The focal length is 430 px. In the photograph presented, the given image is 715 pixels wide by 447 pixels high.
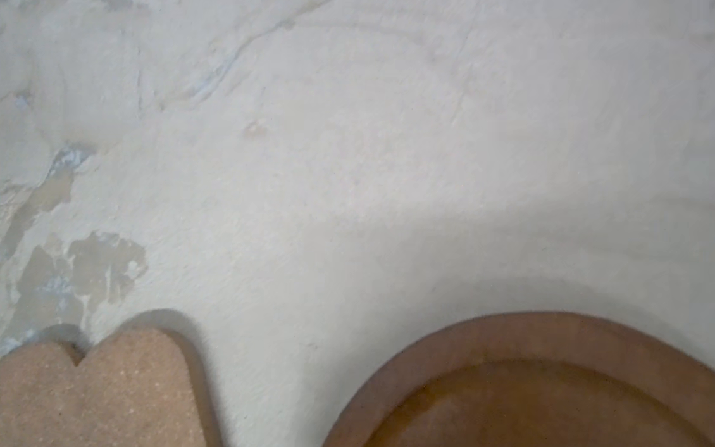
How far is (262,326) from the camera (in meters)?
0.128

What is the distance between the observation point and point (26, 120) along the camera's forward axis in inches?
7.58

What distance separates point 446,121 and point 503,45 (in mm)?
27

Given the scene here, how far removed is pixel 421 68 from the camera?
0.138m

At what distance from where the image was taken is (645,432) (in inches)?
3.27

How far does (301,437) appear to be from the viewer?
0.373 ft

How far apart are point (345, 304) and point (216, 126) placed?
3.14 inches

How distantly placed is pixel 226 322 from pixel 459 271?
0.072 m

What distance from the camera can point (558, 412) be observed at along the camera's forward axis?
0.290ft

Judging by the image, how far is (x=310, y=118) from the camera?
0.145 m

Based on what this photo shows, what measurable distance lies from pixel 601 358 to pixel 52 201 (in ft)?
0.643

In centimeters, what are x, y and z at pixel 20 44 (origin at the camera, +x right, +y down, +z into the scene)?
(-15.8, -7.8, 21.1)

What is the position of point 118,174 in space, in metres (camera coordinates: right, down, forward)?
(-0.091, -0.017, 0.166)

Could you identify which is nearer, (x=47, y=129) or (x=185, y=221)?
(x=185, y=221)

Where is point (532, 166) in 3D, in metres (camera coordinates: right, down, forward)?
(0.047, -0.014, 0.118)

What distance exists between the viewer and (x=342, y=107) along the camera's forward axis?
14.3 centimetres

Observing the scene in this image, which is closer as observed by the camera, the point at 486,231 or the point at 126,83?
the point at 486,231

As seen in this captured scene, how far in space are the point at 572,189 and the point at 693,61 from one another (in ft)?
0.140

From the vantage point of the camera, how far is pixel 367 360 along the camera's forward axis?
0.376ft

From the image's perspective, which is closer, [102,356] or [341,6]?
[102,356]

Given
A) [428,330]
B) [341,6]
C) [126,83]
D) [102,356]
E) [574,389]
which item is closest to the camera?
[574,389]

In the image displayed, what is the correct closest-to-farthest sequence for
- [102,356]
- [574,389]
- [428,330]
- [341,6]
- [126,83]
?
[574,389]
[428,330]
[102,356]
[341,6]
[126,83]

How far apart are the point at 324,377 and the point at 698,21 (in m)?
0.132
